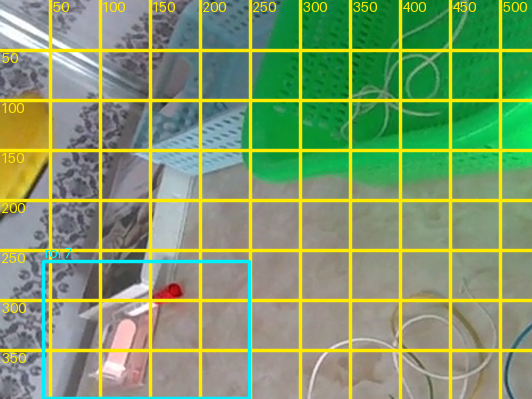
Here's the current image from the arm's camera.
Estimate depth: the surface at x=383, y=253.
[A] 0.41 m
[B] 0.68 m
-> [A]
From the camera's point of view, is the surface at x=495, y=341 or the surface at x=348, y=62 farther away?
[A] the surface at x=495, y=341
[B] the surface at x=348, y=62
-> [B]
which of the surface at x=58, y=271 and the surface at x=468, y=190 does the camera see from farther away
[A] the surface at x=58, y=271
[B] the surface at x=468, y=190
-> [A]
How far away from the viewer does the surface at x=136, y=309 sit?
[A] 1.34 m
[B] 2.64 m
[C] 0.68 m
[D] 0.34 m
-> [C]
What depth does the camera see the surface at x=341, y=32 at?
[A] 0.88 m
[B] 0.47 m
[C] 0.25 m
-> [B]
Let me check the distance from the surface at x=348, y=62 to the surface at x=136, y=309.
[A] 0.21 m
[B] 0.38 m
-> [B]
